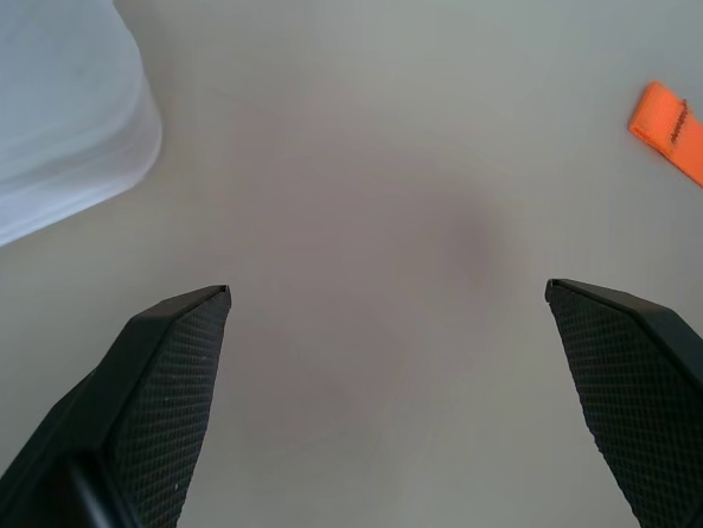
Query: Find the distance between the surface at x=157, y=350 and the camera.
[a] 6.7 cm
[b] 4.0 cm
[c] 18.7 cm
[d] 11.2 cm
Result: a
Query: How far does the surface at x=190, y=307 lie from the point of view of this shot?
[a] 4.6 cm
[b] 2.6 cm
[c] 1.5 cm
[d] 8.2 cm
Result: d
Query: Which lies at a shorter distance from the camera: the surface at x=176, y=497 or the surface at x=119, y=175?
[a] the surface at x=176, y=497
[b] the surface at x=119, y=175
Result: a
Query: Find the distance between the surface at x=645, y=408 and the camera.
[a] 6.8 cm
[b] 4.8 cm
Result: a
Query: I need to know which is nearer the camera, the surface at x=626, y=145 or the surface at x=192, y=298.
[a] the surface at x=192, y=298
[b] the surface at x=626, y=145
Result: a
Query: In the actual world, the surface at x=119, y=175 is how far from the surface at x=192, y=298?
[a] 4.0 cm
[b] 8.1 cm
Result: a
